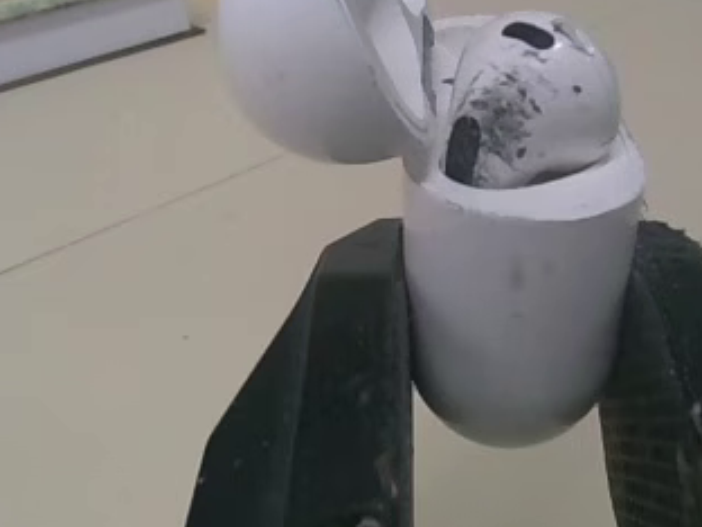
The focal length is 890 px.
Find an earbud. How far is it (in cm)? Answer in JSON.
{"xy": [534, 115], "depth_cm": 7.0}
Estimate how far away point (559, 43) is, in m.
0.071
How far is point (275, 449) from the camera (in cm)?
6.3
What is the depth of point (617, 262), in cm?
7.4
